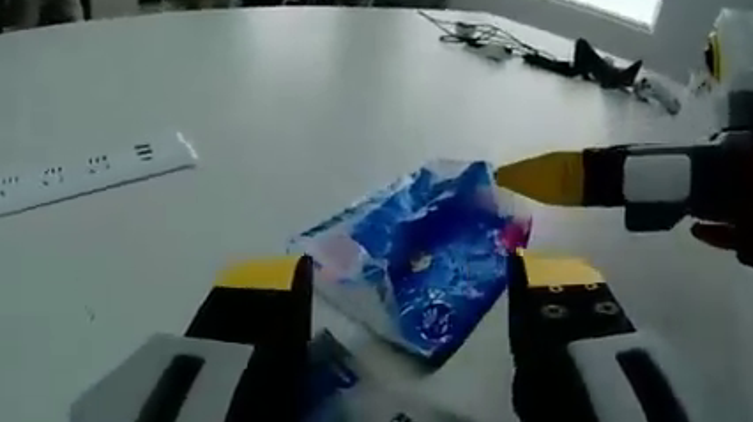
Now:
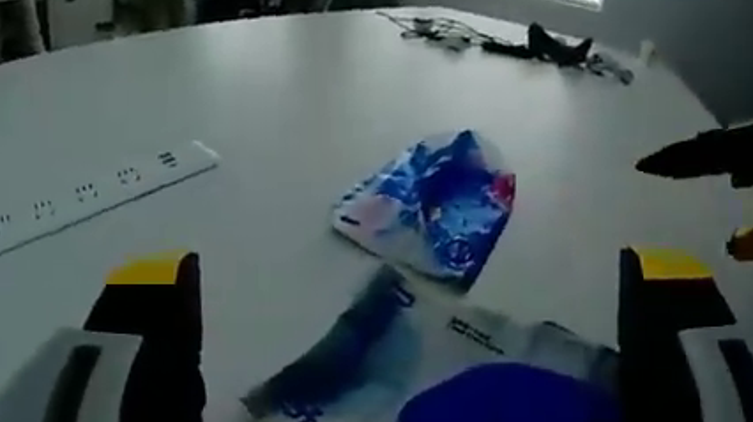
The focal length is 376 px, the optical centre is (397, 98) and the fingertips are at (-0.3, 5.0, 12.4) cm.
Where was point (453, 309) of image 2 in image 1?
[404, 401]
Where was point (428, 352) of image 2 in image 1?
out of view
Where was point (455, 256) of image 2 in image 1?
[428, 327]
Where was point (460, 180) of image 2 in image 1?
[463, 221]
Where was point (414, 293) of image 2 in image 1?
[359, 373]
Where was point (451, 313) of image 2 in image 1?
[399, 406]
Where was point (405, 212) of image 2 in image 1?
[371, 268]
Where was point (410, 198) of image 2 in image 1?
[382, 250]
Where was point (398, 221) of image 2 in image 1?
[362, 276]
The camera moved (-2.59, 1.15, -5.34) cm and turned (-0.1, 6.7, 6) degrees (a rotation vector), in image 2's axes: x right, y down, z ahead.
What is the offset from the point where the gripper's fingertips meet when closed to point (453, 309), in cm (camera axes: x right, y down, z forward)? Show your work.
Same point in image 1: (404, 401)
Lens distortion: too large to triangulate
Depth ≈ 16.4 cm
Right of the camera ≈ 2.8 cm
Down from the camera ≈ 10.5 cm
From the fingertips = (right, down, depth) - fingertips = (2.8, 10.5, 16.4) - (-0.3, 5.0, 12.4) = (3.1, 5.5, 4.0) cm
Between the fingers? no
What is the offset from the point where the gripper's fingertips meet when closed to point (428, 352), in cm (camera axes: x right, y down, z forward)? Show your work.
Same point in image 1: out of view, so can't triangulate
Depth ≈ 14.3 cm
Right of the camera ≈ 1.4 cm
Down from the camera ≈ 11.6 cm
From the fingertips = (right, down, depth) - fingertips = (1.4, 11.6, 14.3) - (-0.3, 5.0, 12.4) = (1.7, 6.6, 1.9) cm
Between the fingers? no
